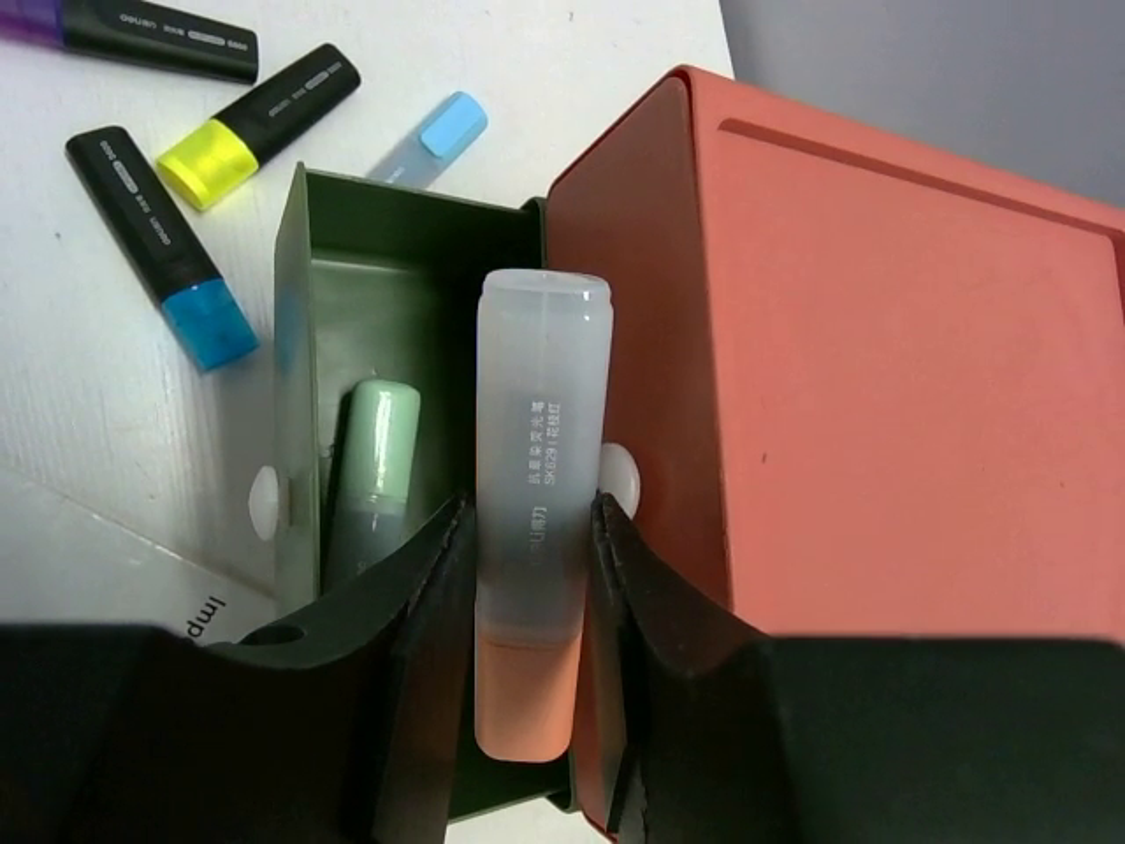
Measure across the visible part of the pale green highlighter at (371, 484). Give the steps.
Actual size ~ 2.4 cm
Edges: (337, 481), (409, 489)
Apparent size = sqrt((409 - 337)**2 + (489 - 481)**2) = 72 px
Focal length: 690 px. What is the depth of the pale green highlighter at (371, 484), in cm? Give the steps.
Distance from the camera = focal length * actual size / apparent size = 690 * 2.4 / 72 = 23.0 cm
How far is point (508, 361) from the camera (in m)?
0.122
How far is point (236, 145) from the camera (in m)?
0.297
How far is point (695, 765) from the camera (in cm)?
5.3
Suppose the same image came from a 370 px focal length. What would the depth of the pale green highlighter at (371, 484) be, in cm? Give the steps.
Distance from the camera = focal length * actual size / apparent size = 370 * 2.4 / 72 = 12.3 cm
